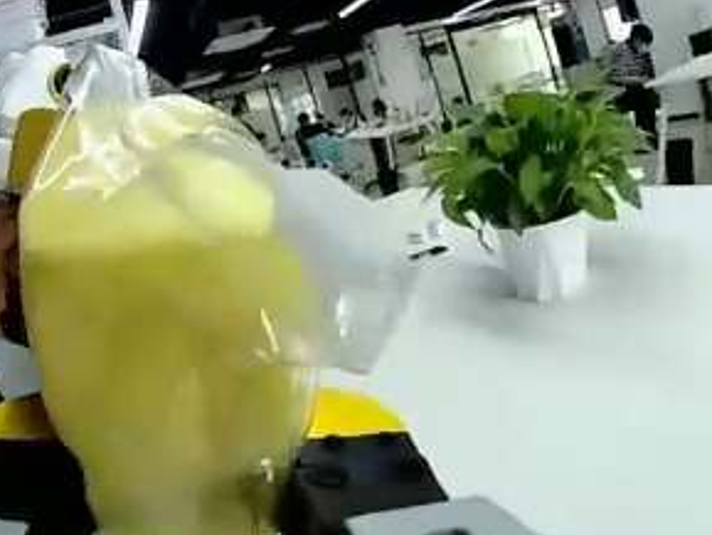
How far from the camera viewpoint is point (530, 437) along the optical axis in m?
0.520

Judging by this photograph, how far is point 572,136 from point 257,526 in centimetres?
72.6

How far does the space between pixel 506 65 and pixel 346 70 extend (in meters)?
2.000

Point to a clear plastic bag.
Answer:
(161, 294)

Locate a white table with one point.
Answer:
(678,489)

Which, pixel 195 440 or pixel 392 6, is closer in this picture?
pixel 195 440

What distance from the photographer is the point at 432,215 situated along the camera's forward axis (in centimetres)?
151.0

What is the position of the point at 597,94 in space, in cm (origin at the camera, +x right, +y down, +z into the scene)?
(38.9, -23.1, 71.2)

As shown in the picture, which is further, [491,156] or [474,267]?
[474,267]

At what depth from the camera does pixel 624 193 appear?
0.738 meters

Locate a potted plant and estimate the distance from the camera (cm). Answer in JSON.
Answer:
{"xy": [533, 168], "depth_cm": 66.9}

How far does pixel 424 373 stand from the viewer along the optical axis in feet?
2.344

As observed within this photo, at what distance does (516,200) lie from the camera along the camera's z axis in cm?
74.9

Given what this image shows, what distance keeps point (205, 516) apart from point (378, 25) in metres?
6.656

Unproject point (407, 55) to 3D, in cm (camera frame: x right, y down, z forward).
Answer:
(71.4, -243.8, 582.1)

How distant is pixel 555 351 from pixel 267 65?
588.0 cm

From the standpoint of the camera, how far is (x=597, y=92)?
712 mm

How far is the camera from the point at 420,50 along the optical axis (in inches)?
229.83

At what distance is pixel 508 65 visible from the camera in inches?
220.03

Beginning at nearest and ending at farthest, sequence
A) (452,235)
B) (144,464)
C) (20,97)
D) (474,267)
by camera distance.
(144,464) → (20,97) → (474,267) → (452,235)
